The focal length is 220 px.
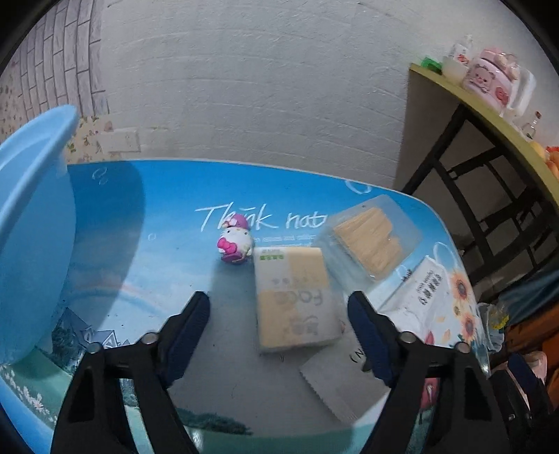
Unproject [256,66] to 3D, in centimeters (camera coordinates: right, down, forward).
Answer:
(-5.7, -44.2, 42.9)

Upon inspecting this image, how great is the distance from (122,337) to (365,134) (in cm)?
73.6

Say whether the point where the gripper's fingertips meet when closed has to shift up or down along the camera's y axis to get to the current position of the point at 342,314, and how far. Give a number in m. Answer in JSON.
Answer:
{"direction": "down", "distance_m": 0.021}

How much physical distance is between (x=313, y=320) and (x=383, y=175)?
2.544 feet

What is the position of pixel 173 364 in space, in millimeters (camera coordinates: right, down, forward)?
(-39, 48, 62)

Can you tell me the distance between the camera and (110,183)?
6.56 inches

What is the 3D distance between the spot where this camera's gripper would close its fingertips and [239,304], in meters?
0.027

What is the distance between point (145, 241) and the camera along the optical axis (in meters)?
0.142

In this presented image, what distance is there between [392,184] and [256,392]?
33.96 inches

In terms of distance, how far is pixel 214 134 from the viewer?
1.967 feet

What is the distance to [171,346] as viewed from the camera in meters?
0.066

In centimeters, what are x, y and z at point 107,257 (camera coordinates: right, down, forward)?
(-13.1, 1.6, 12.5)

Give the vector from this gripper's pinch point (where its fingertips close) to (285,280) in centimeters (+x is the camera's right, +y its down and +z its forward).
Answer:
(0.4, -0.9, -0.7)

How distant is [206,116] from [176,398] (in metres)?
0.662

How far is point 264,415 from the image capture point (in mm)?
92

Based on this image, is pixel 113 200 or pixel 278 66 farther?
pixel 278 66

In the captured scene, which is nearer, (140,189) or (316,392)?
(316,392)

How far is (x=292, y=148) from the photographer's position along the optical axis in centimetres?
65.2

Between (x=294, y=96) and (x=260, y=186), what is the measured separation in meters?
0.462

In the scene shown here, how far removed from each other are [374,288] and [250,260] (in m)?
0.101

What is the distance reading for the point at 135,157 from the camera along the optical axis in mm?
632

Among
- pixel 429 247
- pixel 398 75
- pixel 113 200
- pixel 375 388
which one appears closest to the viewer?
pixel 375 388

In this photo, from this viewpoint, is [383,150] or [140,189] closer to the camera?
[140,189]

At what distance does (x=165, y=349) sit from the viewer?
6.4 cm

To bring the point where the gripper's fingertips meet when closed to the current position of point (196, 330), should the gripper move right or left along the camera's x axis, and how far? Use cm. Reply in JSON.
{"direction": "left", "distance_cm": 4.0}

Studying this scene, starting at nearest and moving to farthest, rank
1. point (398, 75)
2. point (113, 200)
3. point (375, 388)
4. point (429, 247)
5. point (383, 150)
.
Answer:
point (375, 388) → point (113, 200) → point (429, 247) → point (398, 75) → point (383, 150)

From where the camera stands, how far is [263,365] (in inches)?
4.36
